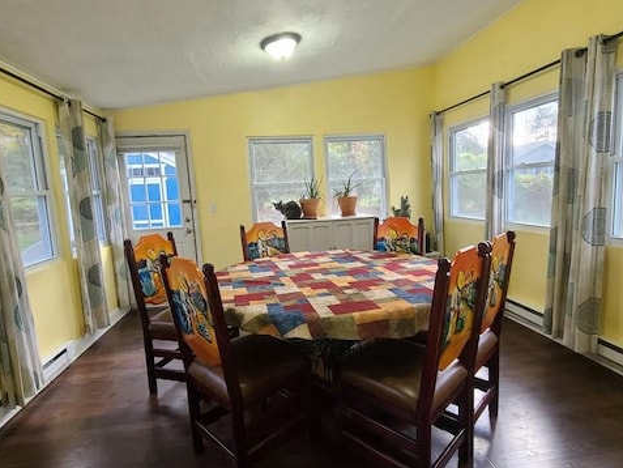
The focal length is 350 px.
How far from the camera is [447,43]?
12.1 feet

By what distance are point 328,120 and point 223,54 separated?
65.3 inches

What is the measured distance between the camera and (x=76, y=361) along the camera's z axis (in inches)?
106

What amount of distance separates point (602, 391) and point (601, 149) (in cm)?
146

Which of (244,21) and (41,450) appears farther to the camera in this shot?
(244,21)

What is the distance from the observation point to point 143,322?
219 centimetres

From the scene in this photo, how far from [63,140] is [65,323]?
1523mm

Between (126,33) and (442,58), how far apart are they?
133 inches

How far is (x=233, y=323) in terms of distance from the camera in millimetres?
1458

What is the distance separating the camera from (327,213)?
4283 mm

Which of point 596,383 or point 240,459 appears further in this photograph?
point 596,383

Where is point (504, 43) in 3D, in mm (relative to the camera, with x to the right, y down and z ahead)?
(1709, -1690, 3186)

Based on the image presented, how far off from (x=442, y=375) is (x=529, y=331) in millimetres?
2026

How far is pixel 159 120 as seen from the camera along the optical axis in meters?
3.82

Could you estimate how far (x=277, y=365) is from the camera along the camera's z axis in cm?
158

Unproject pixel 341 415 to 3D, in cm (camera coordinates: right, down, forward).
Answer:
(13, 81, 160)

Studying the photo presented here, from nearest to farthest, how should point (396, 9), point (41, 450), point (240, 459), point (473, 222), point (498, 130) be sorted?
point (240, 459) → point (41, 450) → point (396, 9) → point (498, 130) → point (473, 222)

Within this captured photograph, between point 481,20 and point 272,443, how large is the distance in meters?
3.69

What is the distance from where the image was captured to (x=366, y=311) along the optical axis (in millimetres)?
1426

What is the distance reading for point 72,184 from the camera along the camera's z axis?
300 cm

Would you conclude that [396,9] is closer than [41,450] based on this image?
No

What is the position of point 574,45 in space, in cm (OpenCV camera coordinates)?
(184, -133, 254)

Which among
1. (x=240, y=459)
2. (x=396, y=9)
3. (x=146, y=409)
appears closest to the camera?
(x=240, y=459)
